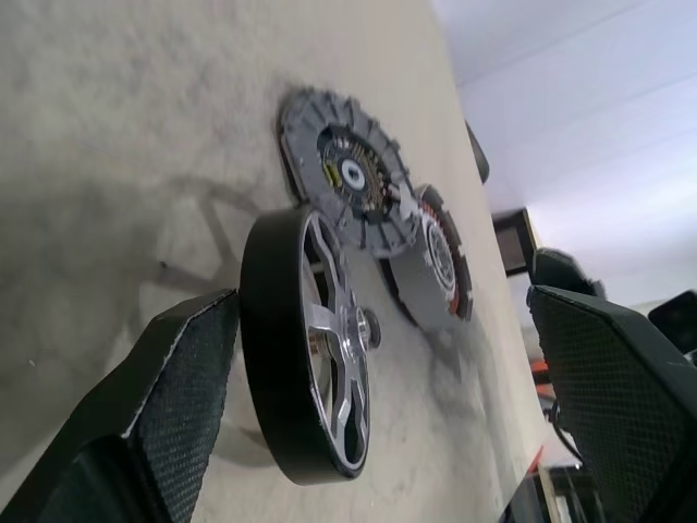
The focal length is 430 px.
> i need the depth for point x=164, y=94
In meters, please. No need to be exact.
0.13 m
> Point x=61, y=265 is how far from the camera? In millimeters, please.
92 mm
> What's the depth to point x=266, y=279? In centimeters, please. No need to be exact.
10 cm
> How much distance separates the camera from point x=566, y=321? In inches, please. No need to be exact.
3 in
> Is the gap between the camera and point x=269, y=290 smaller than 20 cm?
yep
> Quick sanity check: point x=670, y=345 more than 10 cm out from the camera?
nope
